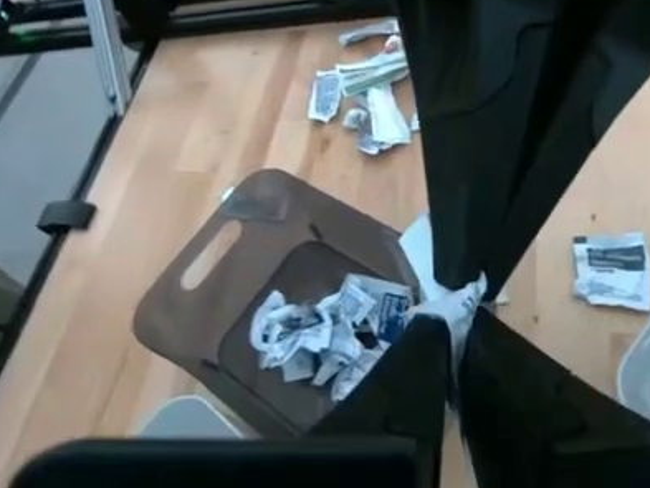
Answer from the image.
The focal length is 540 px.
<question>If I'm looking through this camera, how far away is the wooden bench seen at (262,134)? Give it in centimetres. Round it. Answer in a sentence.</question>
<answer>Seen from the camera, the wooden bench seen at (262,134) lies at a depth of 50 centimetres.</answer>
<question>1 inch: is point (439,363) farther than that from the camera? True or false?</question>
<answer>True</answer>
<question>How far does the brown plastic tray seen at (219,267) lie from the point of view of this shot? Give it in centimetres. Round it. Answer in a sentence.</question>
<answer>From the lens, the brown plastic tray seen at (219,267) is about 43 centimetres away.</answer>
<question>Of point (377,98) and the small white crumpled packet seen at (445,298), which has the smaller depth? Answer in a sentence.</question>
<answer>Between point (377,98) and the small white crumpled packet seen at (445,298), the one closer to the camera is the small white crumpled packet seen at (445,298).</answer>
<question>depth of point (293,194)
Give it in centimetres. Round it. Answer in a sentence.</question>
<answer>In camera coordinates, point (293,194) has a depth of 43 centimetres.</answer>
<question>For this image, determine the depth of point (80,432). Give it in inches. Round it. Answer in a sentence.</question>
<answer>Measured from the camera, point (80,432) is 17 inches away.</answer>
